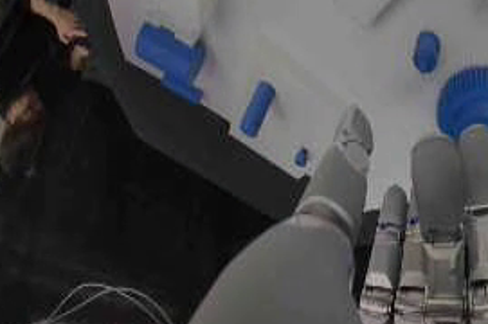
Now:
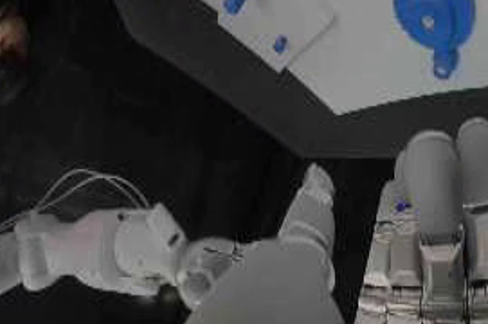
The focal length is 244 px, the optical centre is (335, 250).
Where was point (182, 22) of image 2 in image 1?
[192, 129]
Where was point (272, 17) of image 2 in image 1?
[292, 129]
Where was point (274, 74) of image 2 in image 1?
[293, 180]
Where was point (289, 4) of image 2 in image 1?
[312, 119]
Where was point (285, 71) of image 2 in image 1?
[305, 177]
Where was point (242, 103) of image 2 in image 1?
[258, 203]
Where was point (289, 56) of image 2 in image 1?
[311, 169]
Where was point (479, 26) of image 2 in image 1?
out of view
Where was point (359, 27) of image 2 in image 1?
[392, 138]
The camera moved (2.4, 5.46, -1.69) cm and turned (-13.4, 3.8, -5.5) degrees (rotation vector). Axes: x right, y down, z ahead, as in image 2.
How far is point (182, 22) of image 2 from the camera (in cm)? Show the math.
Same point in image 1: (192, 129)
Lens distortion: too large to triangulate
Depth ≈ 29.8 cm
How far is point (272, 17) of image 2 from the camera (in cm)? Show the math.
Same point in image 1: (292, 129)
Lens distortion: too large to triangulate
Depth ≈ 20.9 cm
